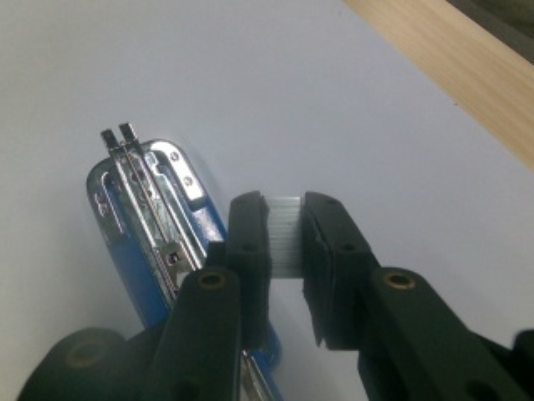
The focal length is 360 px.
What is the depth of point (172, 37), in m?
0.263
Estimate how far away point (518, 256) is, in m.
0.185
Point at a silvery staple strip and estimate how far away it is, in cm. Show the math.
Location: (284, 233)
Edges: (283, 197), (283, 278)
Size in the image = 278 − 197 = 81 px
Actual size ≈ 2.4 cm
Depth = focal length × actual size / size in the image = 360 × 2.4 / 81 = 10.7 cm
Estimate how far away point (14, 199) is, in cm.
20.3
